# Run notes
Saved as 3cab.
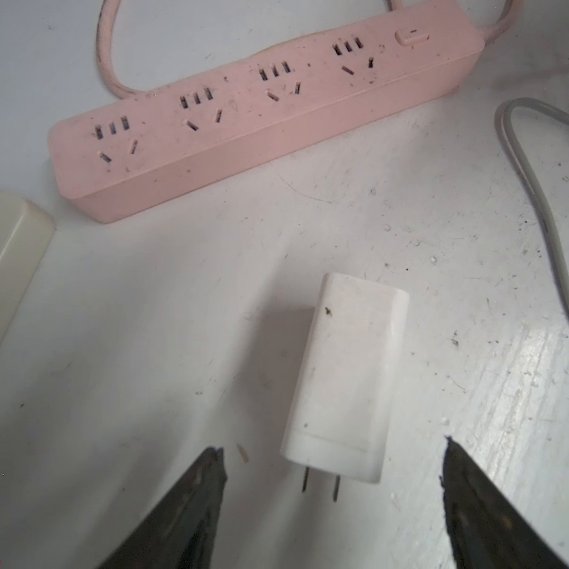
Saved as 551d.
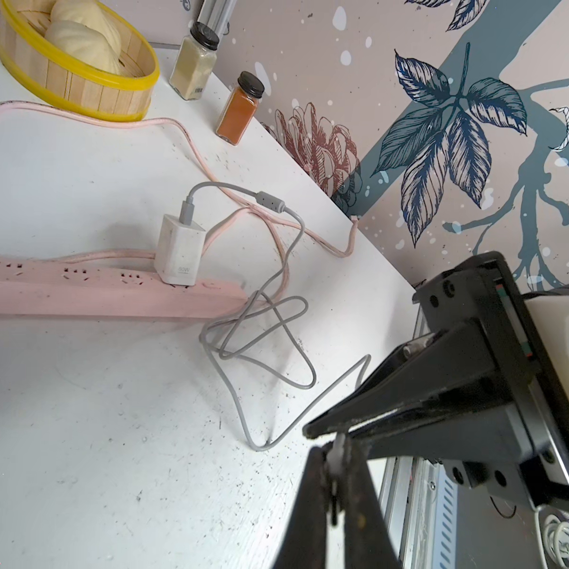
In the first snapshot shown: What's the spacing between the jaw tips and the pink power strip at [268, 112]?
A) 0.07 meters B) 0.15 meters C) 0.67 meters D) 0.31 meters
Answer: B) 0.15 meters
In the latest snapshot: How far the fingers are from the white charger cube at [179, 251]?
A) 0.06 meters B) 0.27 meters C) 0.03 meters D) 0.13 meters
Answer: B) 0.27 meters
